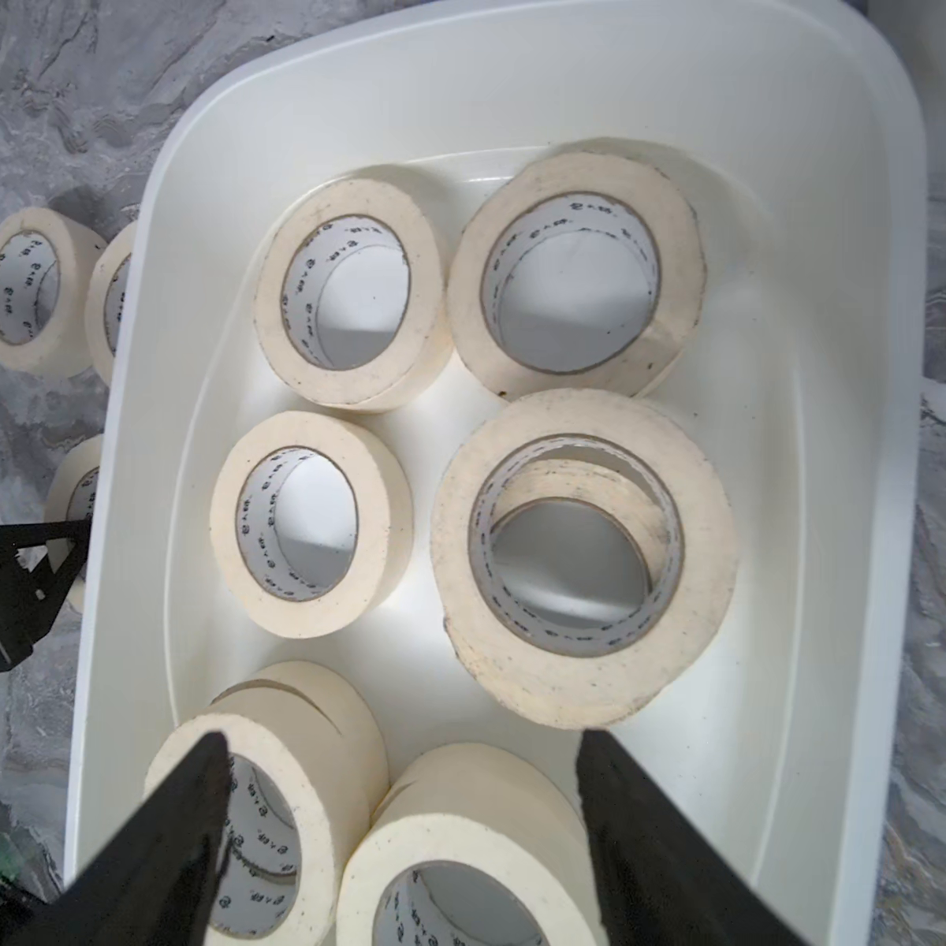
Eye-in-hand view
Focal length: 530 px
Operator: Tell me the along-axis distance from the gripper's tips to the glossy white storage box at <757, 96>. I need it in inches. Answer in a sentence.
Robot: Along the tool axis, the glossy white storage box at <757, 96> sits beyond the tool tip by 7.2 inches.
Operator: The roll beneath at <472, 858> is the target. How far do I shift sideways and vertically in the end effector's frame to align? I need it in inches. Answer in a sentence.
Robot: Move the gripper 1.0 inches to the right and 5.7 inches down.
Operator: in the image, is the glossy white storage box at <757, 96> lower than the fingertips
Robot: No.
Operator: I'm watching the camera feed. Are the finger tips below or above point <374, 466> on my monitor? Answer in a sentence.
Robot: In the image, the finger tips are below point <374, 466>.
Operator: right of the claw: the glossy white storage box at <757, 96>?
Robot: yes
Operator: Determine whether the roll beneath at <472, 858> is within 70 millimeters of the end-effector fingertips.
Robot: no
